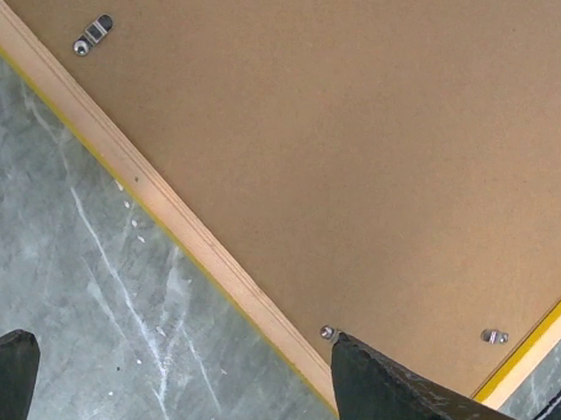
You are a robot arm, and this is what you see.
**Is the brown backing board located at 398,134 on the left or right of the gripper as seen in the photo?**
Right!

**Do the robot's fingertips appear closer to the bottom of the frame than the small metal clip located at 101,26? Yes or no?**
Yes.

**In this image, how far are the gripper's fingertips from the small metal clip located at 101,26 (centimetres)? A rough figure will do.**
Estimated at 18 centimetres.

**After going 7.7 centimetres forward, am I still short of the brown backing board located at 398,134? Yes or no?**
yes

